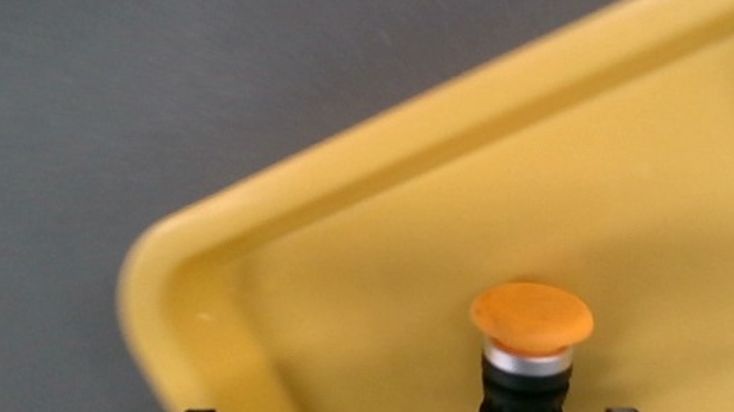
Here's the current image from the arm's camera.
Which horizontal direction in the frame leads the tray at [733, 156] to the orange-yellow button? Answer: Left.
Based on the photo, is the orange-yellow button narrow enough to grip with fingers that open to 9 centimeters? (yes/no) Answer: Yes.
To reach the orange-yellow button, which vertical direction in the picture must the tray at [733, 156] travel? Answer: Down.
